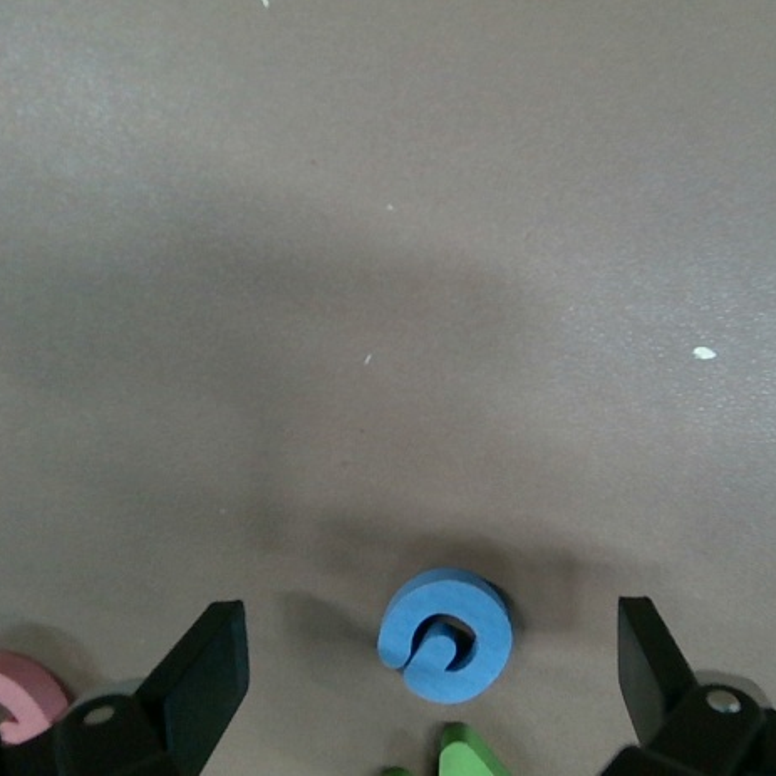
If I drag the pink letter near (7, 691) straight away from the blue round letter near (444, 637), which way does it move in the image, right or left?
left
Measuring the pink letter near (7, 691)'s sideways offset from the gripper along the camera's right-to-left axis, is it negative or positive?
positive
